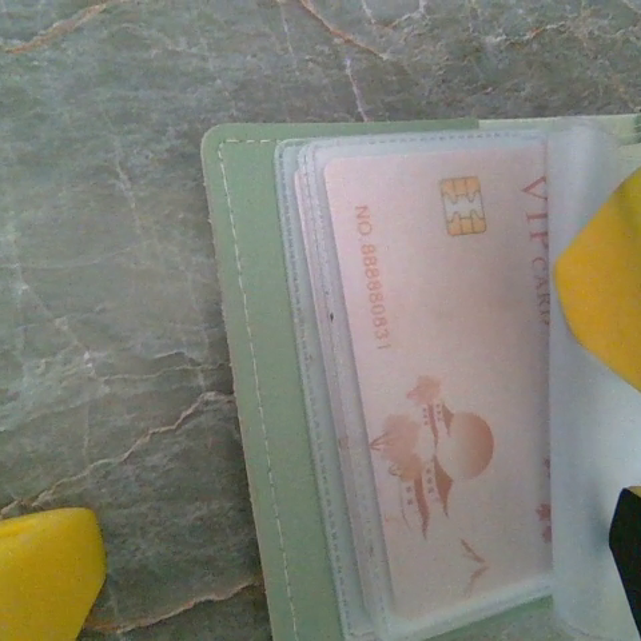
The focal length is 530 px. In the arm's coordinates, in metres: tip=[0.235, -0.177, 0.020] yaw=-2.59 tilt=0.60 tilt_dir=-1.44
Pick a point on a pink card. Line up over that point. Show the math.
Pink card: pixel (461, 401)
Spot straight below the gripper: (344, 507)
Offset right in the picture ~ 0.022 m
Offset up in the picture ~ 0.019 m
Picture right, in the arm's axes = (cos(yaw), sin(yaw)) = (cos(-2.59), sin(-2.59)) = (-0.852, -0.524)
Picture up, in the arm's axes = (-sin(yaw), cos(yaw)) = (0.524, -0.852)
Move = offset right * picture right + offset up * picture up = 0.022 * (-0.852, -0.524) + 0.019 * (0.524, -0.852) = (-0.009, -0.028) m
Target = tip + move = (0.235, -0.177) + (-0.009, -0.028) = (0.226, -0.205) m
Distance to move = sqrt((-0.009)**2 + (-0.028)**2) = 0.029 m
Lined up before the move (within 0.02 m)? 0.029 >= 0.02, so no
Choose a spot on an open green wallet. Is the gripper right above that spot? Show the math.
Open green wallet: pixel (245, 401)
Spot straight below the gripper: (344, 507)
Offset right in the picture ~ -0.018 m
Offset up in the picture ~ 0.020 m
Picture right, in the arm's axes = (cos(yaw), sin(yaw)) = (cos(-2.59), sin(-2.59)) = (-0.852, -0.524)
Picture up, in the arm's axes = (-sin(yaw), cos(yaw)) = (0.524, -0.852)
Move = offset right * picture right + offset up * picture up = -0.018 * (-0.852, -0.524) + 0.020 * (0.524, -0.852) = (0.026, -0.008) m
Target = tip + move = (0.235, -0.177) + (0.026, -0.008) = (0.261, -0.185) m
Distance to move = sqrt(0.026**2 + (-0.008)**2) = 0.027 m
Lined up (within 0.02 m)? 0.027 >= 0.02, so no
